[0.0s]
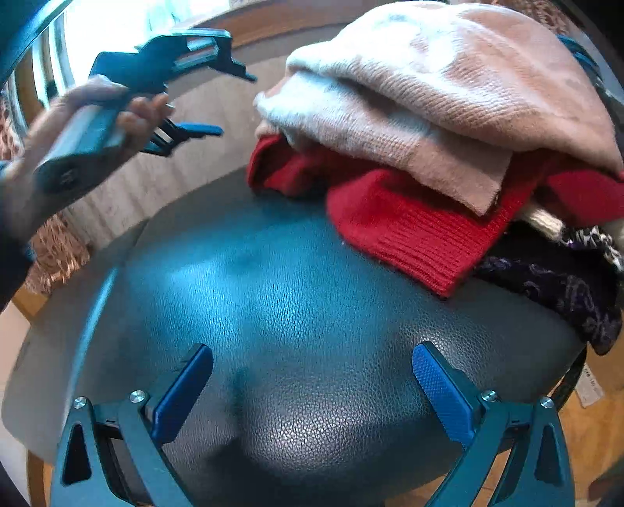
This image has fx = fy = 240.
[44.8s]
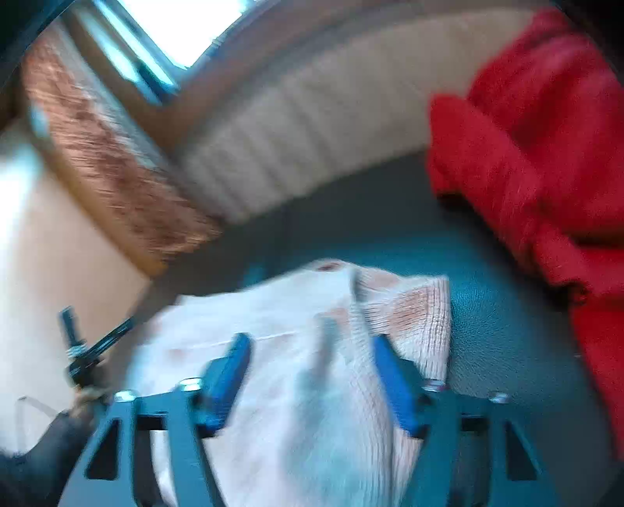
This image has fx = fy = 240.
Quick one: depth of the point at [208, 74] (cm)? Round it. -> The point at [208, 74] lies at roughly 43 centimeters from the camera.
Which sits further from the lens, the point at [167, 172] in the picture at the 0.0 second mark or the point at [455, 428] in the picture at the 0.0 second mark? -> Of the point at [455, 428] in the picture at the 0.0 second mark and the point at [167, 172] in the picture at the 0.0 second mark, the one farther from the camera is the point at [167, 172] in the picture at the 0.0 second mark.
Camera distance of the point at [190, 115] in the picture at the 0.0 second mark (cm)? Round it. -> From where the picture was taken, the point at [190, 115] in the picture at the 0.0 second mark is about 46 centimeters away.
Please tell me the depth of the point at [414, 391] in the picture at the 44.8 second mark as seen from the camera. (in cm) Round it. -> The point at [414, 391] in the picture at the 44.8 second mark appears at a camera distance of 6 centimeters.
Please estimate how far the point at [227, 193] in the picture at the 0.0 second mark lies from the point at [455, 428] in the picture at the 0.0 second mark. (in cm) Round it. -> The vector from the point at [227, 193] in the picture at the 0.0 second mark to the point at [455, 428] in the picture at the 0.0 second mark has a length of 41 centimeters.
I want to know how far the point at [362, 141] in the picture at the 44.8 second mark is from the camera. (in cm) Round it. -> The point at [362, 141] in the picture at the 44.8 second mark has a depth from the camera of 53 centimeters.
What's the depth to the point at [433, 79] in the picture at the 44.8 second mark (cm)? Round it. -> The distance from the camera to the point at [433, 79] in the picture at the 44.8 second mark comes out to 35 centimeters.
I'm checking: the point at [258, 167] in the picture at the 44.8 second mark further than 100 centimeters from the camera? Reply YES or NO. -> NO
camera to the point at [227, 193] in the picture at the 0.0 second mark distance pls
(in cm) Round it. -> The point at [227, 193] in the picture at the 0.0 second mark is at a depth of 37 centimeters.
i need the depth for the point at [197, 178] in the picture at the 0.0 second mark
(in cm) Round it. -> Along the camera's viewing axis, the point at [197, 178] in the picture at the 0.0 second mark is 57 centimeters out.
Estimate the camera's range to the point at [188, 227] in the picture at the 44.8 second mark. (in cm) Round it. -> The point at [188, 227] in the picture at the 44.8 second mark lies at roughly 71 centimeters from the camera.
